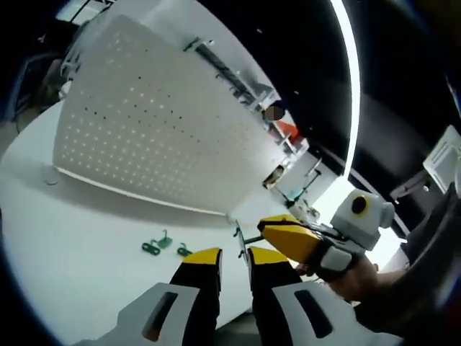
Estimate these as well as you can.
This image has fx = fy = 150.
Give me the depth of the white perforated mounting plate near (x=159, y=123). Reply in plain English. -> 11.5 inches, roughly.
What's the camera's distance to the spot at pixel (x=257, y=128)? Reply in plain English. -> Roughly 17.5 inches.
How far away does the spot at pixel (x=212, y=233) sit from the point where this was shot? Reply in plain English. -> Somewhere near 19.9 inches.
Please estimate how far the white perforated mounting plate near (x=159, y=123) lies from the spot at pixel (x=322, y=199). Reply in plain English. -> Close to 223.1 inches.
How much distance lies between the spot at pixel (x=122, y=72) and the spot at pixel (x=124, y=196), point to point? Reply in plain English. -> About 12.2 inches.
